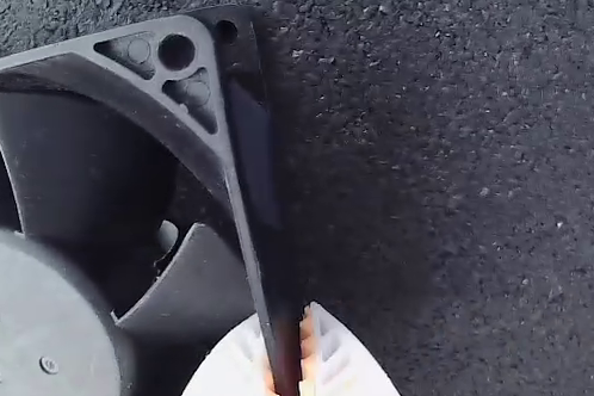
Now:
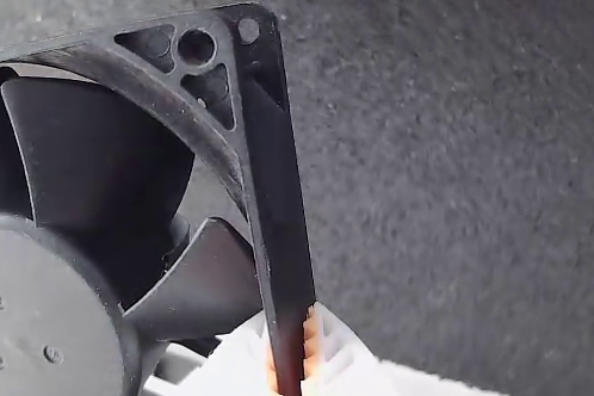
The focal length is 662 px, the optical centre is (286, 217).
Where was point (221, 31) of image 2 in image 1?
moved
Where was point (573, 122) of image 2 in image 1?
out of view
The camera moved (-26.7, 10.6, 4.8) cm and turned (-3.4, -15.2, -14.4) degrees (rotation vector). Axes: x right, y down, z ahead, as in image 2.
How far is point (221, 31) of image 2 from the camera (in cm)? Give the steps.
In image 1: it moved, so can't triangulate
Depth by eye ≈ 10.2 cm
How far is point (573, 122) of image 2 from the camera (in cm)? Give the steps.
In image 1: out of view, so can't triangulate
Depth by eye ≈ 19.8 cm
